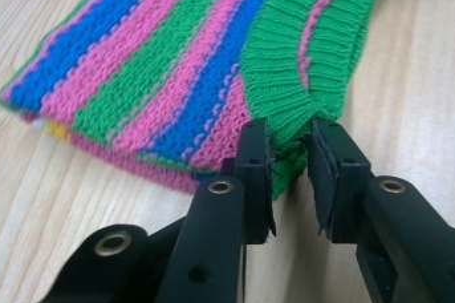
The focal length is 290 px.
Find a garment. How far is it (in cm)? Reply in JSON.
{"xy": [167, 64], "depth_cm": 11.8}
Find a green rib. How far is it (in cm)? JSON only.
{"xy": [110, 105], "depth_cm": 10.8}
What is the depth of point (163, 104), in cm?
10.9
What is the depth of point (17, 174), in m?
0.128
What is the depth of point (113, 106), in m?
0.107
